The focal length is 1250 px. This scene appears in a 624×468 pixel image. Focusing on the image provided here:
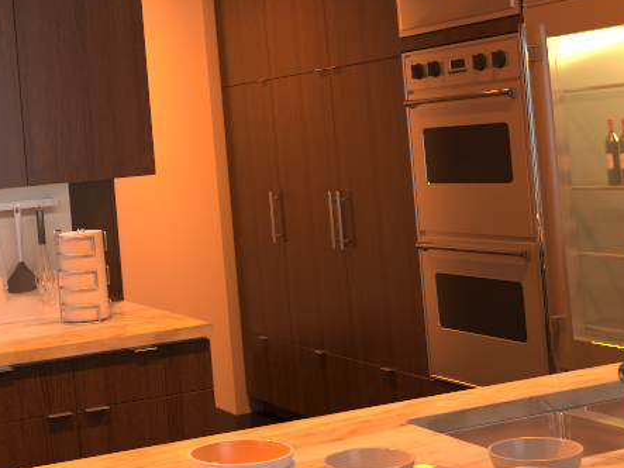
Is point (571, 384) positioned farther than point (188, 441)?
Yes

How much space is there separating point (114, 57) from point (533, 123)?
4.68 ft

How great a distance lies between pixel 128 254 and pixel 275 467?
6.52 metres

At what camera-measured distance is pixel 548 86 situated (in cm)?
428

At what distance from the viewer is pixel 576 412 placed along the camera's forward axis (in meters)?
2.58

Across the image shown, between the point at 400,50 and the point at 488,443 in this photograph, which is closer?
the point at 488,443

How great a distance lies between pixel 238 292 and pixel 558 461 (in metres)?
4.90

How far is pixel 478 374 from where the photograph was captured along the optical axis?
16.0 feet

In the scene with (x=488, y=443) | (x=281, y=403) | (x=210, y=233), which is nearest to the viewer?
(x=488, y=443)

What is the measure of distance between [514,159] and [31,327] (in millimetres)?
1782

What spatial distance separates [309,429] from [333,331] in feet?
11.3

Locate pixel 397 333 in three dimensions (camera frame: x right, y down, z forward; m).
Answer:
(0.35, 0.41, 5.36)

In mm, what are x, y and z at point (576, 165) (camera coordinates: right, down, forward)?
(867, -230, 4246)

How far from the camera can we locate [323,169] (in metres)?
5.76

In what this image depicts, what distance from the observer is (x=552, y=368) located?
4.50 metres

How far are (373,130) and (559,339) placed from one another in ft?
4.42

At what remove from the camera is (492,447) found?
1974 mm

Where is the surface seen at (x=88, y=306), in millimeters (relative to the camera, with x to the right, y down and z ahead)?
(-721, 235, 4011)

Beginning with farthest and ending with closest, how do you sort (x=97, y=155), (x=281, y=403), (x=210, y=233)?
(x=210, y=233) > (x=281, y=403) > (x=97, y=155)

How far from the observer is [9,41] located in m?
3.88

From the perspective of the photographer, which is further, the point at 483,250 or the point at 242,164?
the point at 242,164

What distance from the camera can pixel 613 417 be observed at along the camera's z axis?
8.27 ft

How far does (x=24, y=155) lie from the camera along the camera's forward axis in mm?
3922
